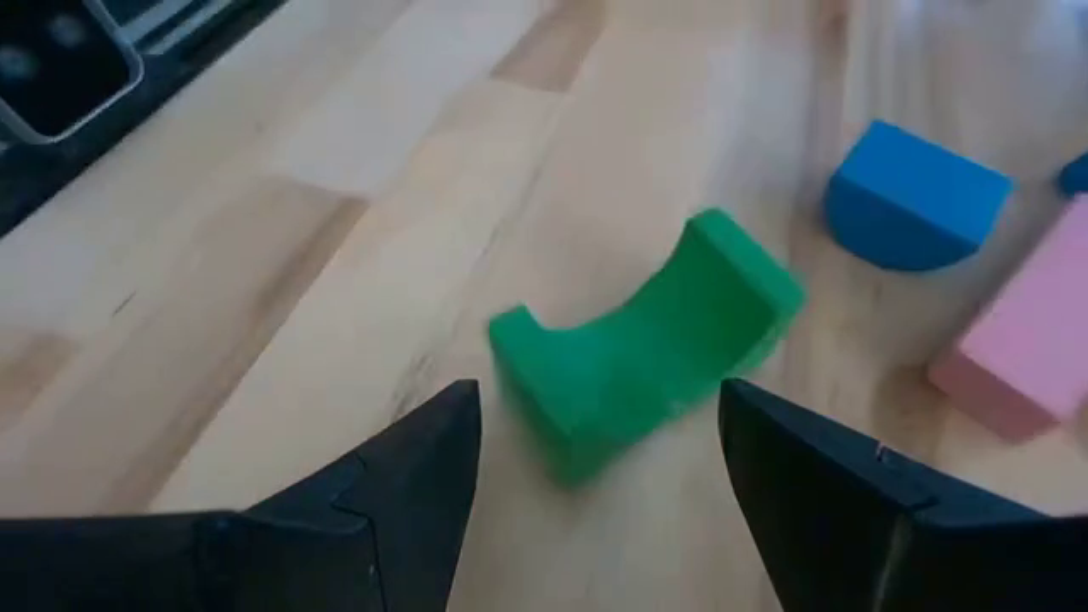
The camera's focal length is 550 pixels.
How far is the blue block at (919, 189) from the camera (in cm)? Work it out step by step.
Real size ≈ 3.6 cm
Opposite edges: (884, 267), (939, 146)
Size in the image = √((939 - 884)² + (267 - 146)²) = 133 px
Distance = focal length × real size / size in the image = 550 × 3.6 / 133 = 14.9 cm
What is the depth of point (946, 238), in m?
0.14
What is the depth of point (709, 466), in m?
0.12
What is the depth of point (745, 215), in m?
0.17
